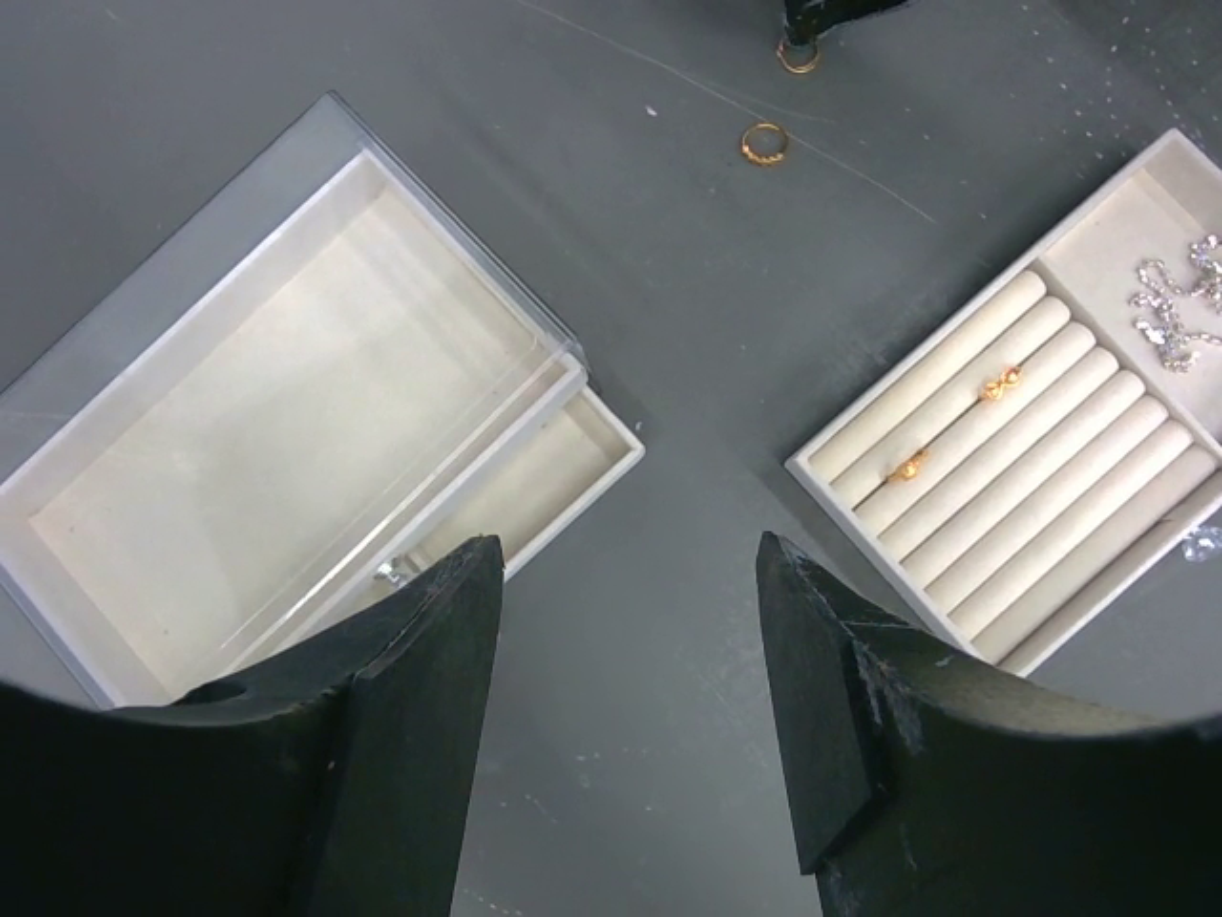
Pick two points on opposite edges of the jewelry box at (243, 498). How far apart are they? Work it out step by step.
Actual span ≈ 23.3 cm
Opposite edges: (67, 663), (497, 262)
Span in pixels = √((497 - 67)² + (663 - 262)²) = 588 px
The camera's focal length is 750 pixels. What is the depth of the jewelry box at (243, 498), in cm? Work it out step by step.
Distance = focal length × actual span / span in pixels = 750 × 23.3 / 588 = 29.7 cm
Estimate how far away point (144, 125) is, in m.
0.391
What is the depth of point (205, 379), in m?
0.326
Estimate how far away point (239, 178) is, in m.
0.273
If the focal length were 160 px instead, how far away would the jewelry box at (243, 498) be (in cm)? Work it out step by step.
Distance = focal length × actual span / span in pixels = 160 × 23.3 / 588 = 6.3 cm
